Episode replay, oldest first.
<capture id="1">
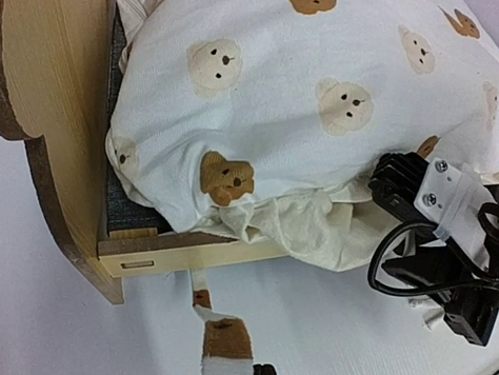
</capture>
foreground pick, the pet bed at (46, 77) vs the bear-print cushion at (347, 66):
The pet bed
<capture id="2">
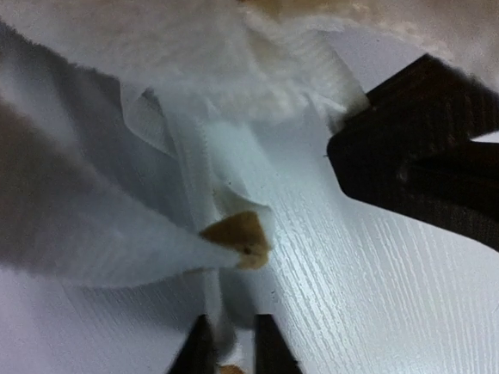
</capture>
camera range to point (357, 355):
10.3 cm
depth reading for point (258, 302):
9.9 cm
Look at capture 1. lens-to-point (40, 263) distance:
28.0 cm
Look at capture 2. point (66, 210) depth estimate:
8.3 cm
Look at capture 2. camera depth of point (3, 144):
8.2 cm
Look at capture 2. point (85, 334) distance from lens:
9.3 cm
